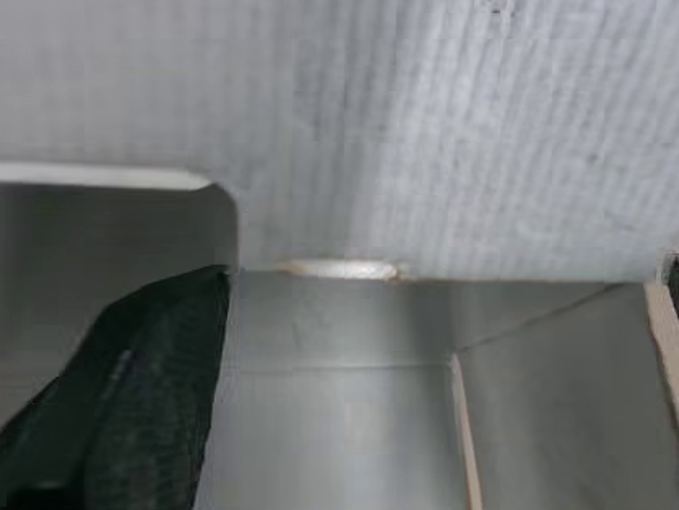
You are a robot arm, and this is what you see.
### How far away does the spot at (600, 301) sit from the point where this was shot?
9.5 centimetres

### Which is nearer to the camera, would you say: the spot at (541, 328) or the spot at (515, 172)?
the spot at (515, 172)

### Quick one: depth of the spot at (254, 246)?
7.2 centimetres

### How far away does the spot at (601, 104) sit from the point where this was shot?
6.7 centimetres

